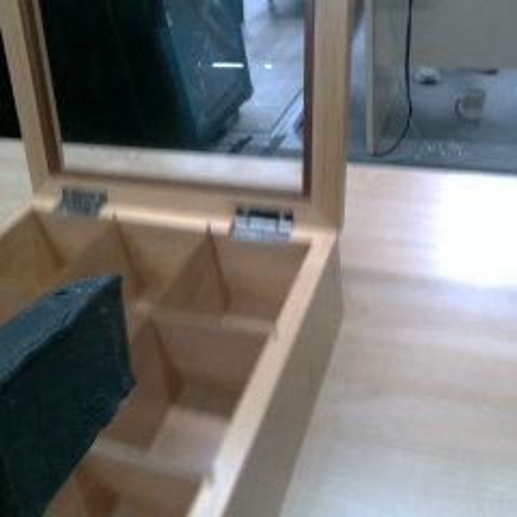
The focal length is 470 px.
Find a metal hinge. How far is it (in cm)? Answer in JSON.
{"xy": [263, 225], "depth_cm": 29.1}
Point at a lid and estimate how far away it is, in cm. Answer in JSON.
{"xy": [186, 182], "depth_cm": 30.3}
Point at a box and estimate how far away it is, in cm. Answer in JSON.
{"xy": [218, 244], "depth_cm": 29.7}
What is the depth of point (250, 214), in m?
0.295
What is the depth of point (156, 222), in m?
0.304
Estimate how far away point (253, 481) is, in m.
0.189
